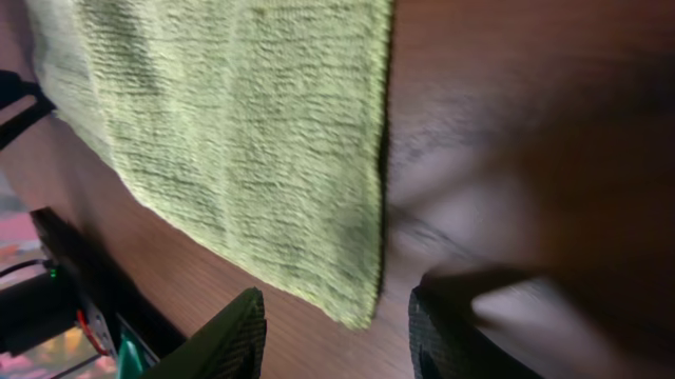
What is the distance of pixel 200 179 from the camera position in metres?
0.144

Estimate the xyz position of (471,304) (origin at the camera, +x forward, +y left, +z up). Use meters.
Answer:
(0.084, -0.034, -0.029)

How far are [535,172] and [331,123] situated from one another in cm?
5.0

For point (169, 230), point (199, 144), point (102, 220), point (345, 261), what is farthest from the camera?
point (102, 220)

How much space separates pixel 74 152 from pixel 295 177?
26.0 cm

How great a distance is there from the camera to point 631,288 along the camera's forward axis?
0.202 feet

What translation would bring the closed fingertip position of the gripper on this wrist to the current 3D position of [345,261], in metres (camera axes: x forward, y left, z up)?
(0.011, -0.004, 0.012)

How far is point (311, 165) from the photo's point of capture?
0.102 m

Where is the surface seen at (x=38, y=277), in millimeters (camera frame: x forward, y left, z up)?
(329, 287, -87)

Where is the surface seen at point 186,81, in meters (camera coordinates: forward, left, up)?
(0.129, 0.056, 0.041)

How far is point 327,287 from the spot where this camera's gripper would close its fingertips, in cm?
2.0

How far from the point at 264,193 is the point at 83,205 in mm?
283

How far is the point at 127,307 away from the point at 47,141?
0.598ft

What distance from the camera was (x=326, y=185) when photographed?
10.2 cm

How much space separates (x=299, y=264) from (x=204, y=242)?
5.8 cm

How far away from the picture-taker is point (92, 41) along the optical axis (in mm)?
143

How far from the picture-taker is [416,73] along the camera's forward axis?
0.074 m

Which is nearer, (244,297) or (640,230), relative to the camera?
(640,230)

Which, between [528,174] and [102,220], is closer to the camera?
[528,174]

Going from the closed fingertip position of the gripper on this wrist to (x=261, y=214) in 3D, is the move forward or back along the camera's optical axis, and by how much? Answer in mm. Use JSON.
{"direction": "forward", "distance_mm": 31}

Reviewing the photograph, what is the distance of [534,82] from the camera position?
6.1 centimetres

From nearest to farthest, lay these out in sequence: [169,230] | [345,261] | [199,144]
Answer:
1. [345,261]
2. [199,144]
3. [169,230]

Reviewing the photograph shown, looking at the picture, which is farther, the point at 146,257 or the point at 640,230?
the point at 146,257

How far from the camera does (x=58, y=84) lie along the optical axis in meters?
0.232

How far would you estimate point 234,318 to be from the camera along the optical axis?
0.240 ft

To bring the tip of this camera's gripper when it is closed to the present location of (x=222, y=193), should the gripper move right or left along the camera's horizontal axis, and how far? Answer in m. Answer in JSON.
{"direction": "left", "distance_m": 0.045}
